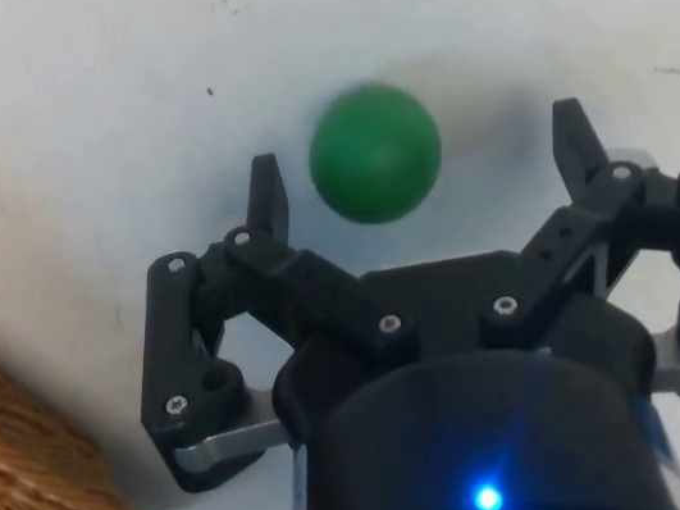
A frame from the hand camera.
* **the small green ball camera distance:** 9.1in
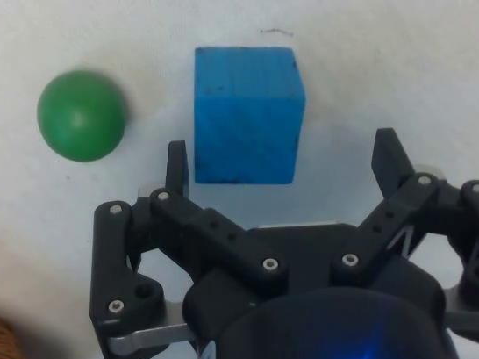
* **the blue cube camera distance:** 9.3in
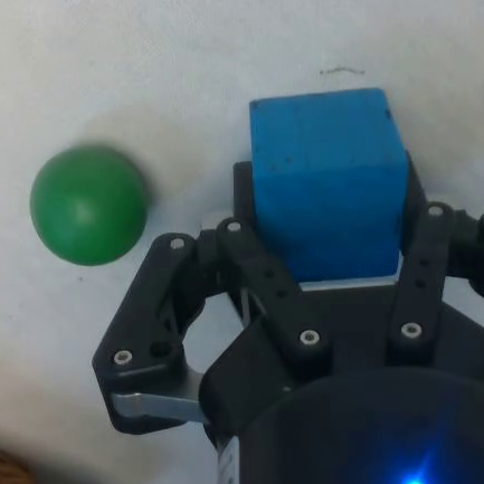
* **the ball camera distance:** 9.3in
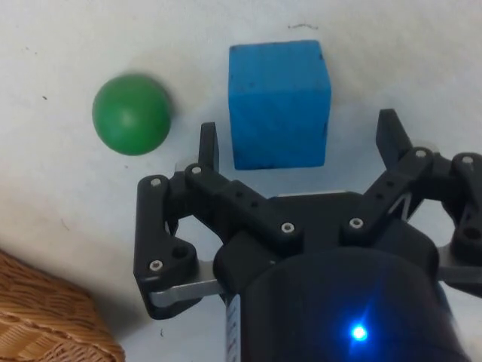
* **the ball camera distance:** 9.3in
